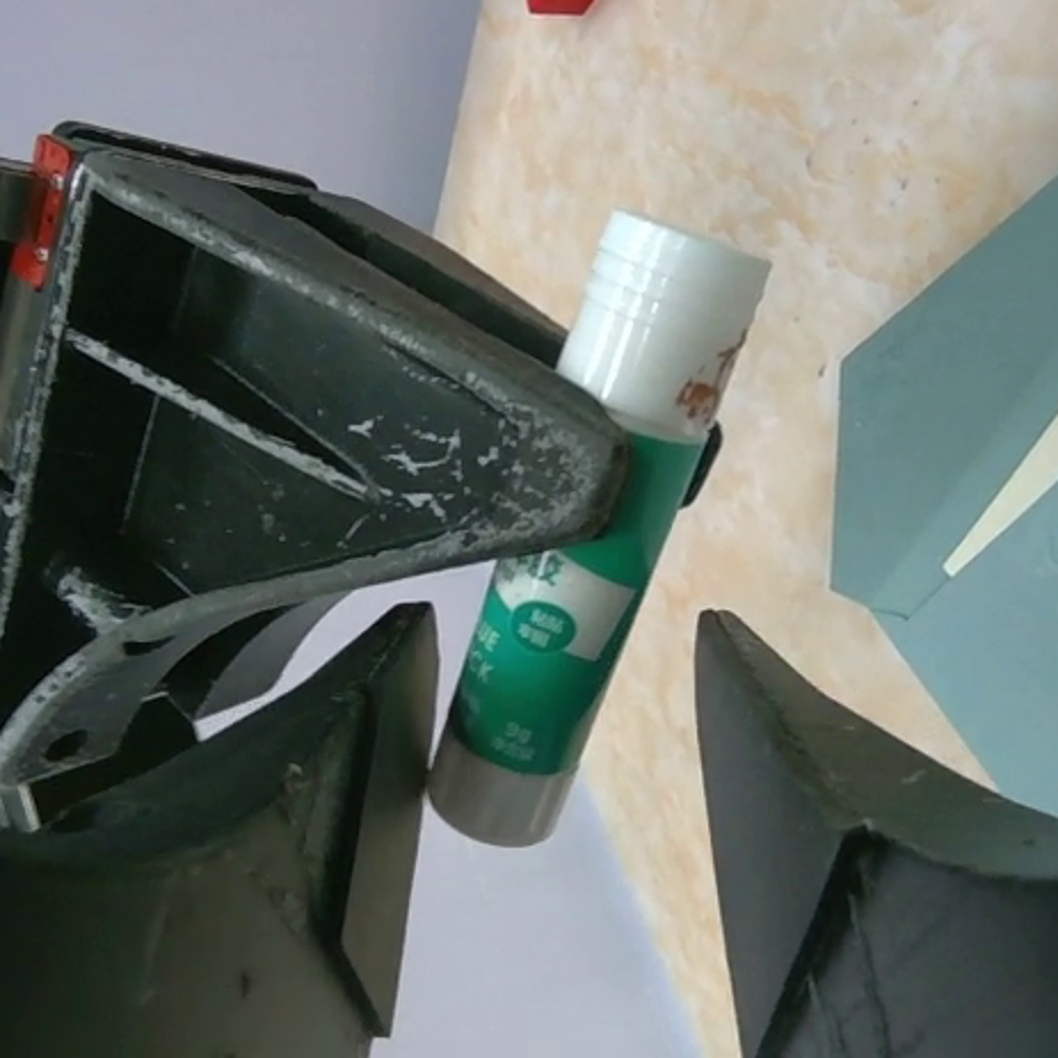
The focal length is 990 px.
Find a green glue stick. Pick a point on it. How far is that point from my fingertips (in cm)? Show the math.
Where the fingertips would meet: at (559, 638), depth ~ 14.9 cm
Green glue stick: at (675, 286), depth ~ 10.7 cm
Ahead = object depth - fingertip depth = 10.7 - 14.9 = -4.2 cm
Right of the fingertips ~ 1.3 cm
Down from the fingertips ~ -4.3 cm
Total distance = sqrt(ahead**2 + right**2 + down**2) = sqrt((-4.2)**2 + 1.3**2 + (-4.3)**2) = 6.1 cm
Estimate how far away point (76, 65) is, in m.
0.628
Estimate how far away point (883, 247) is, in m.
0.368
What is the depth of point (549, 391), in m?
0.112
